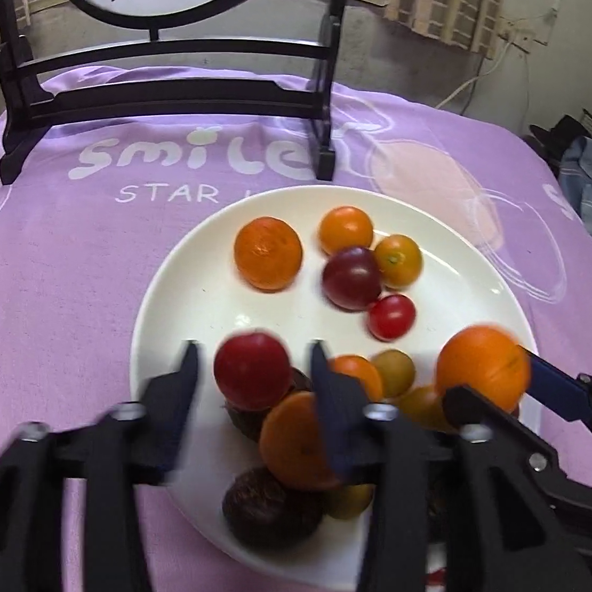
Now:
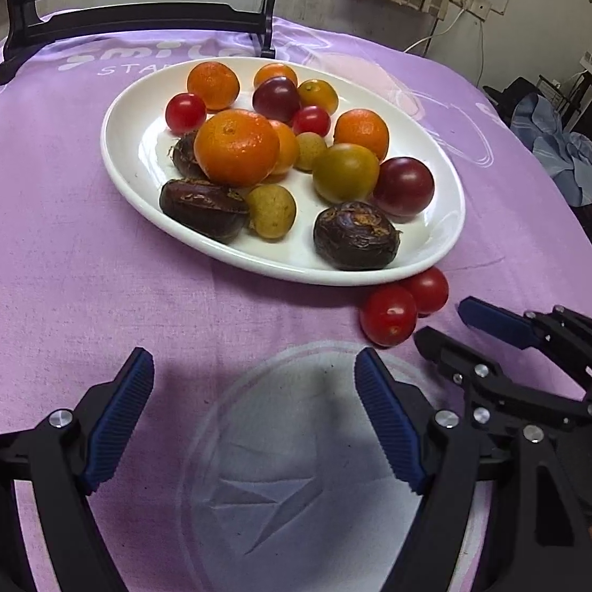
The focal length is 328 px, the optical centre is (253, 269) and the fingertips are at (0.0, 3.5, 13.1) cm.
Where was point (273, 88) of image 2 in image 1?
[350, 268]
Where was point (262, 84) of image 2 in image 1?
[335, 253]
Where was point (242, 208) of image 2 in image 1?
[318, 501]
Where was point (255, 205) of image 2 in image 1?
[332, 494]
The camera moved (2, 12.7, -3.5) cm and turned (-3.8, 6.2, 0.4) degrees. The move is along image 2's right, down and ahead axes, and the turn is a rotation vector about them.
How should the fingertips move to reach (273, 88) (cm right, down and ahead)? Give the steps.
Match in image 1: (350, 268)
Lens distortion: too large to triangulate
Depth by eye ~ 22.4 cm
Right of the camera ~ 1.6 cm
Down from the camera ~ -13.8 cm
Offset = (right, down, depth) - fingertips = (1.6, -13.8, 22.4) - (0.0, 3.5, 13.1) = (1.6, -17.3, 9.3) cm
Between the fingers? no
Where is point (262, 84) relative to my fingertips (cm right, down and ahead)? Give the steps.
Match in image 1: (335, 253)
Lens distortion: too large to triangulate
Depth by eye ~ 22.7 cm
Right of the camera ~ 0.7 cm
Down from the camera ~ -14.5 cm
Offset = (right, down, depth) - fingertips = (0.7, -14.5, 22.7) - (0.0, 3.5, 13.1) = (0.7, -18.0, 9.6) cm
Between the fingers? no
